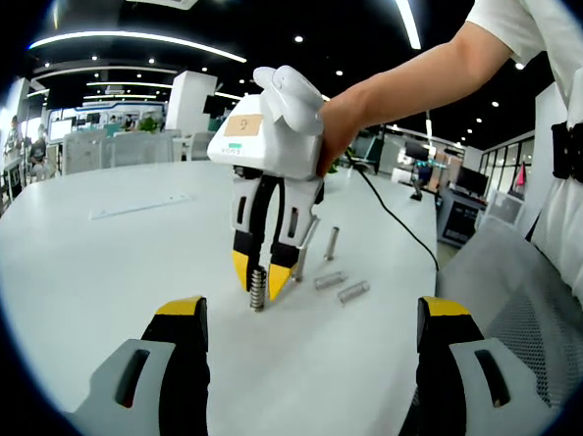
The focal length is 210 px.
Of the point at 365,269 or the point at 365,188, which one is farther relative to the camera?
the point at 365,188

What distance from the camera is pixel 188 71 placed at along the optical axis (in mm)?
4164

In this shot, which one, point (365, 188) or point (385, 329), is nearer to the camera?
point (385, 329)

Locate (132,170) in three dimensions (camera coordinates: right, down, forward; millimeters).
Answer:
(-691, -193, 684)

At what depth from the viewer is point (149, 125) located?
2440 millimetres

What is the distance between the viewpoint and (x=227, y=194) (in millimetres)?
594

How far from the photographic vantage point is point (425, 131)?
16.359ft

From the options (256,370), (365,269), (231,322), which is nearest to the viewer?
(256,370)

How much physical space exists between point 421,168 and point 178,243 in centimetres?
510.9

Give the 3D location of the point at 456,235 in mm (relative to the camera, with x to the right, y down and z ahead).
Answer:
(2259, 265, 2195)

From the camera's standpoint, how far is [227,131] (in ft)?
0.378

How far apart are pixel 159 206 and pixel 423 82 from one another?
0.547 metres

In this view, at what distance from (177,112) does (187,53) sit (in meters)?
1.667

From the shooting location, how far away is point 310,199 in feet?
0.549

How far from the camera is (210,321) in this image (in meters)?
0.191

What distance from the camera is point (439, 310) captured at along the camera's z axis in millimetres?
77

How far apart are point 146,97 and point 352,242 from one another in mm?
7359

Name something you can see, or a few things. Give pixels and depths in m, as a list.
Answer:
- sprung pin [257, 289]: 0.207 m
